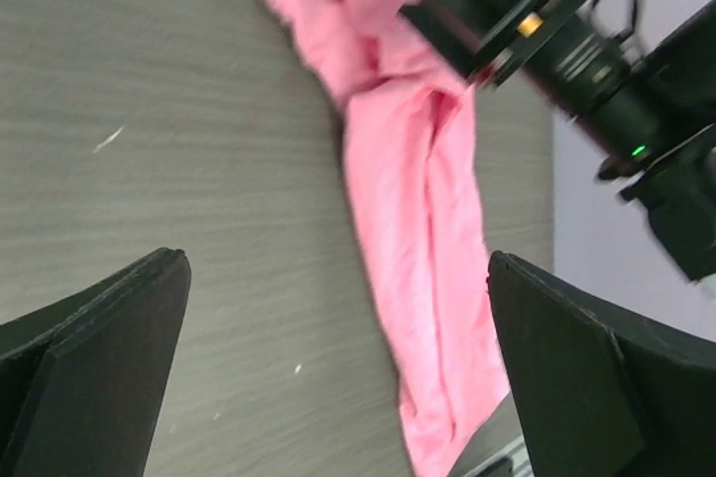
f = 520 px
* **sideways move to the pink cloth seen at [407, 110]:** Right: 6.5 cm.
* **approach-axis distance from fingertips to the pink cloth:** 31.6 cm.
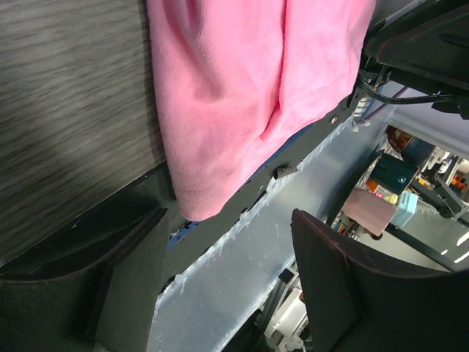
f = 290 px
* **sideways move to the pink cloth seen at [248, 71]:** Right: 0.9 cm.
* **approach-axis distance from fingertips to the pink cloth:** 3.3 cm.
